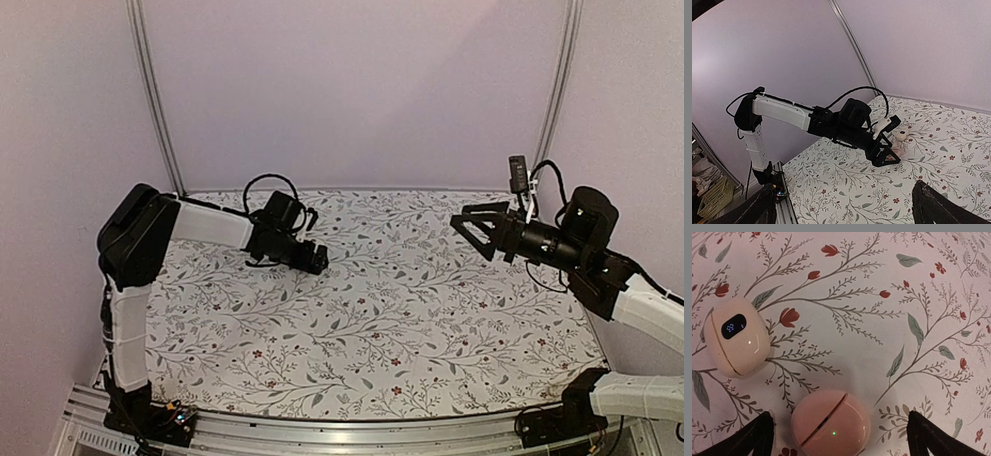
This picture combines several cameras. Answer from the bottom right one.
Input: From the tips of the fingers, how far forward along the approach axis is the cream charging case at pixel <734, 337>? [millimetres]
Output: 14 mm.
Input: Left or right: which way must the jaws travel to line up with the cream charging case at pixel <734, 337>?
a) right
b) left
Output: b)
